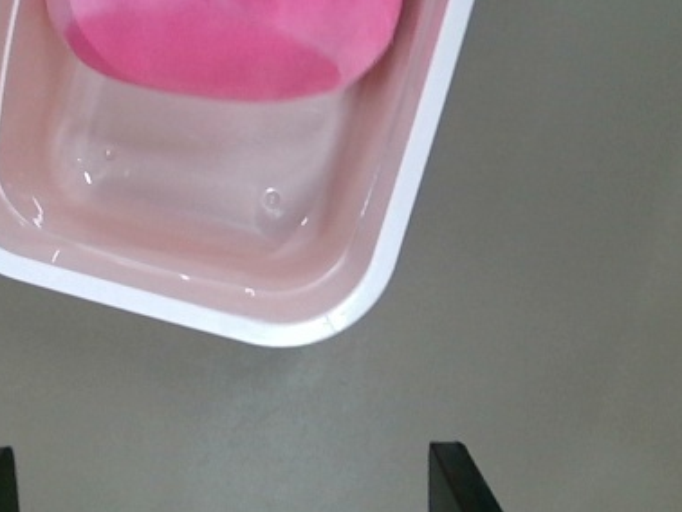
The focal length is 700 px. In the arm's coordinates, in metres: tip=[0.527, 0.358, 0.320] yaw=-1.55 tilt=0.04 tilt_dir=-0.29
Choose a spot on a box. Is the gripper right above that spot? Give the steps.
Box: pixel (235, 219)
Going straight down, the gripper lands at: (241, 275)
Offset right in the image ≈ -0.004 m
Offset up in the image ≈ 0.026 m
Image right, in the arm's axes = (cos(yaw), sin(yaw)) = (cos(-1.55), sin(-1.55)) = (0.021, -1.000)
Image up, in the arm's axes = (-sin(yaw), cos(yaw)) = (1.000, 0.021)
Move = offset right × image right + offset up × image up = -0.004 × (0.021, -1.000) + 0.026 × (1.000, 0.021) = (0.026, 0.005) m
Target = tip + move = (0.527, 0.358) + (0.026, 0.005) = (0.553, 0.363) m
Distance to move = √(0.026² + 0.005²) = 0.026 m
Lined up (within 0.02 m)? 0.026 ≥ 0.02, so no
